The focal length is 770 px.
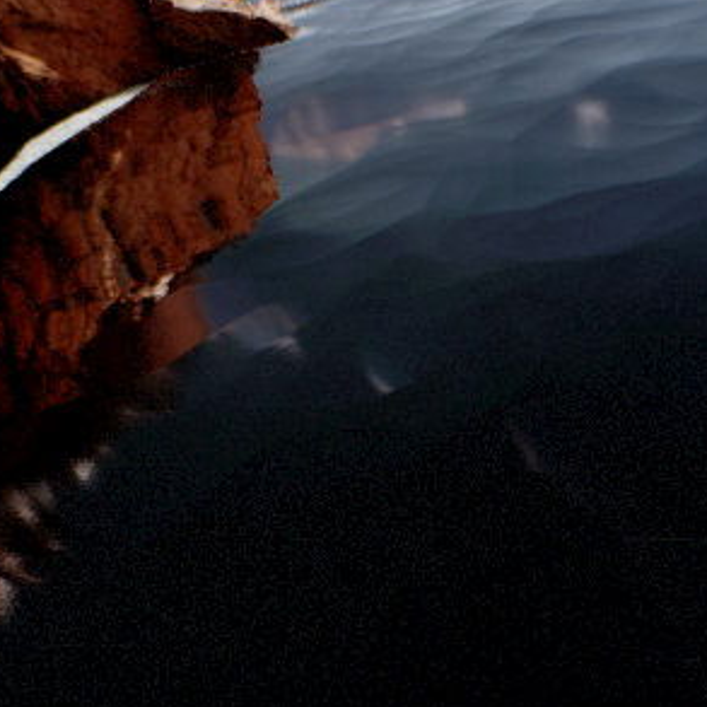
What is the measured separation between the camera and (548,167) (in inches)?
708

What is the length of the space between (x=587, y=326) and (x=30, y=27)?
25.8 metres

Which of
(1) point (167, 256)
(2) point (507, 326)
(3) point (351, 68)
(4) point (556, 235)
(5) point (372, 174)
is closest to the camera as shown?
(2) point (507, 326)

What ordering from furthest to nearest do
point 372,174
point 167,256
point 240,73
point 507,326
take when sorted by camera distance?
point 240,73 → point 372,174 → point 167,256 → point 507,326

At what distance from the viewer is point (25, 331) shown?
54.4 feet

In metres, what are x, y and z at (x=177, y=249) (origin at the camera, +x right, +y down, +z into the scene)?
(-3.84, -2.32, 18.40)

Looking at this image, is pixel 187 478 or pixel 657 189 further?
pixel 657 189

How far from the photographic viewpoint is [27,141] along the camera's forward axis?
27.6 m

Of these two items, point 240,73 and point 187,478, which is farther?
point 240,73

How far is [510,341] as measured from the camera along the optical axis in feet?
41.0

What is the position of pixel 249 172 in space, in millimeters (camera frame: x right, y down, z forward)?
(-2643, -4854, 21758)

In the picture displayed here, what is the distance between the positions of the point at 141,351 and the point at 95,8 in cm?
2306

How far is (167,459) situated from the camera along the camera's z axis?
39.5 feet

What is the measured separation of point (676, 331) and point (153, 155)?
17.8 metres

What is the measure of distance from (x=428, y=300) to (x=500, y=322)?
165 cm

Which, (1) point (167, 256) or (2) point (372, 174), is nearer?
(1) point (167, 256)

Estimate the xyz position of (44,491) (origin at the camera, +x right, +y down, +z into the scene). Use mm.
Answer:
(-4442, 2046, 12065)

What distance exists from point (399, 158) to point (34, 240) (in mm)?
9267

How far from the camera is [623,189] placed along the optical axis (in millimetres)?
16184

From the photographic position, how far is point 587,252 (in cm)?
1431

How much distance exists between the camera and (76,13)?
32.1 m

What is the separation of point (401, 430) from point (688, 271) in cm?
606

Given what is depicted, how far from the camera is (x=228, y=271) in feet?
55.5
